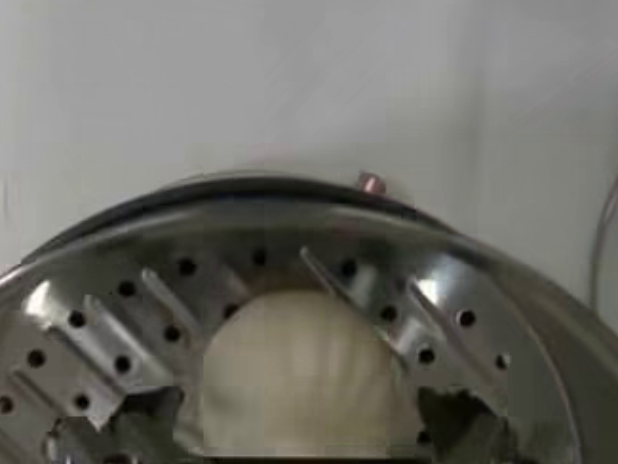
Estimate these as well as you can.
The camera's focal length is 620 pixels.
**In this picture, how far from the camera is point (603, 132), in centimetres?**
I'd say 41.5 cm.

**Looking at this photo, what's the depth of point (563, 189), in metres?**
0.417 m or so.

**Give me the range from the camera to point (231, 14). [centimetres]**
It's roughly 37.1 cm from the lens.

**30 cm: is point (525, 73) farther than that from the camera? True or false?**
True

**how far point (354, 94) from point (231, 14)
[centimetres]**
approx 8.8 cm

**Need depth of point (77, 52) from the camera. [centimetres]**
Point (77, 52) sits about 36.2 cm away.

